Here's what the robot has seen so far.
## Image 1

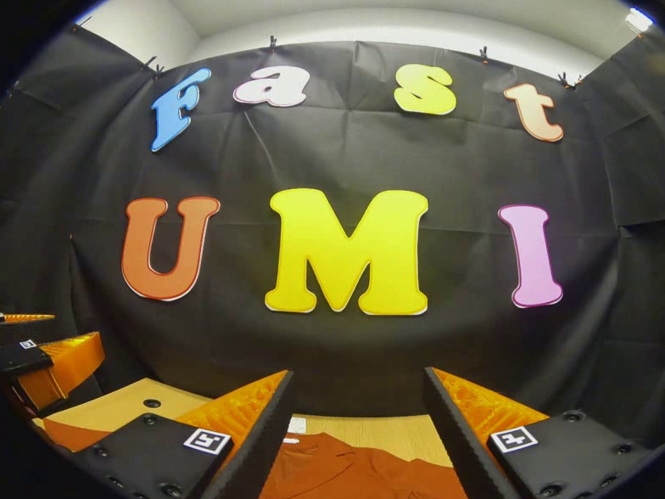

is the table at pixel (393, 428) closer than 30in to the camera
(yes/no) yes
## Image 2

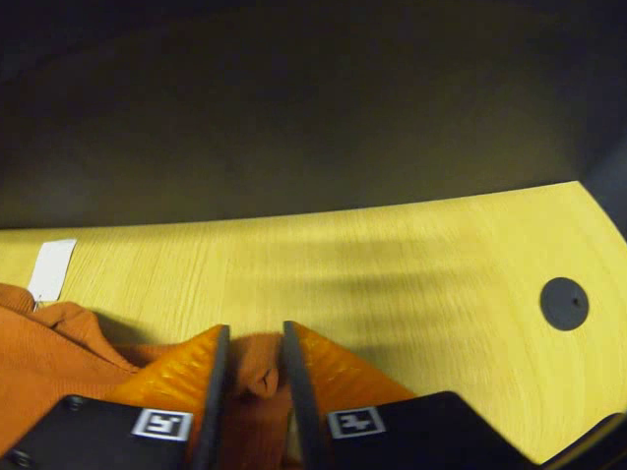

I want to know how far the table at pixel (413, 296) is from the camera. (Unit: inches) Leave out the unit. 8.3
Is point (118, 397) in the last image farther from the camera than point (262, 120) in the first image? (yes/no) no
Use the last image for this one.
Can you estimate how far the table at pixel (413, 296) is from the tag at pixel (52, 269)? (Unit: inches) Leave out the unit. 12.7
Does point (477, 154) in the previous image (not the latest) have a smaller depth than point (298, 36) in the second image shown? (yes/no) no
